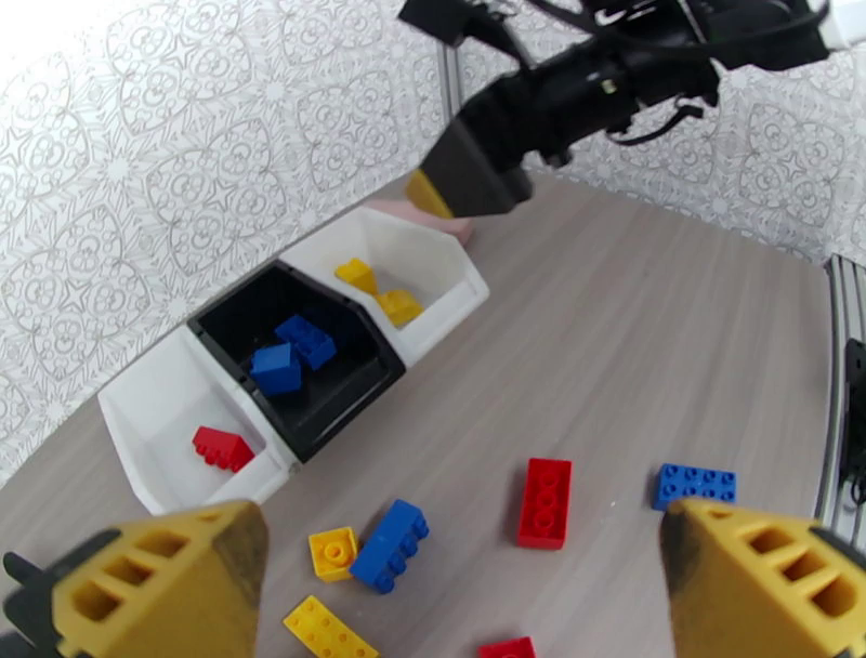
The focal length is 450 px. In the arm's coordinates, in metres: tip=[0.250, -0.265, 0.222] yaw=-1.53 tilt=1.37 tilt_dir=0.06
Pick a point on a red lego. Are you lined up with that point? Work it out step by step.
Red lego: pixel (548, 476)
Going straight down, the gripper lands at: (485, 647)
Gap right in the image ≈ 0.048 m
Gap up in the image ≈ 0.121 m
Image right, in the arm's axes = (cos(yaw), sin(yaw)) = (cos(-1.53), sin(-1.53)) = (0.041, -0.999)
Image up, in the arm's axes = (-sin(yaw), cos(yaw)) = (0.999, 0.041)
Move = gap right × image right + gap up × image up = 0.048 × (0.041, -0.999) + 0.121 × (0.999, 0.041) = (0.123, -0.043) m
Target = tip + move = (0.250, -0.265) + (0.123, -0.043) = (0.373, -0.308) m
Distance to move = √(0.123² + (-0.043)²) = 0.130 m
Lined up (within 0.02 m)? 0.130 ≥ 0.02, so no
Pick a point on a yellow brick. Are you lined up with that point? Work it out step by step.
Yellow brick: pixel (335, 547)
Going straight down, the gripper lands at: (485, 647)
Gap right in the image ≈ -0.100 m
Gap up in the image ≈ 0.070 m
Image right, in the arm's axes = (cos(yaw), sin(yaw)) = (cos(-1.53), sin(-1.53)) = (0.041, -0.999)
Image up, in the arm's axes = (-sin(yaw), cos(yaw)) = (0.999, 0.041)
Move = gap right × image right + gap up × image up = -0.100 × (0.041, -0.999) + 0.070 × (0.999, 0.041) = (0.066, 0.103) m
Target = tip + move = (0.250, -0.265) + (0.066, 0.103) = (0.316, -0.162) m
Distance to move = √(0.066² + 0.103²) = 0.122 m
Lined up (within 0.02 m)? 0.122 ≥ 0.02, so no
